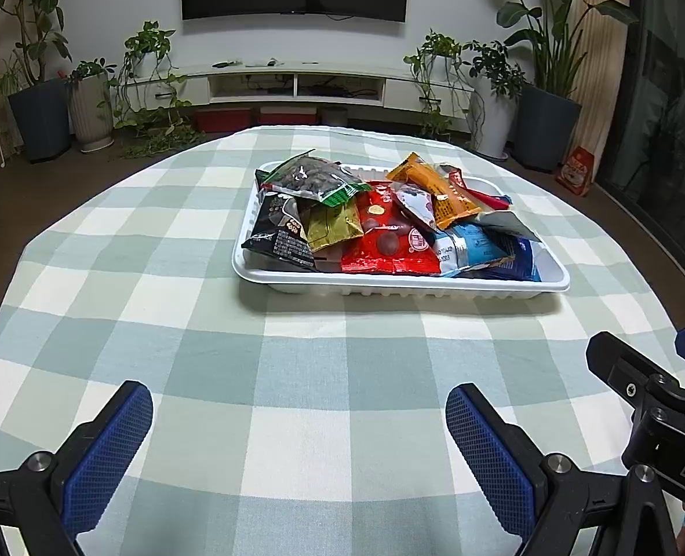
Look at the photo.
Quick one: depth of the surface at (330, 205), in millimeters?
approximately 255 mm
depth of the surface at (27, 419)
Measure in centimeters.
approximately 14.1 cm
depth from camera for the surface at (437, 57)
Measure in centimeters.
approximately 170.2 cm
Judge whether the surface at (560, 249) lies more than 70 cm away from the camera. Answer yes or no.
no
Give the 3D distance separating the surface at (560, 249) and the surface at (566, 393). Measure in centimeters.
approximately 20.3 cm
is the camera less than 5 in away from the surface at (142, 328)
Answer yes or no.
no
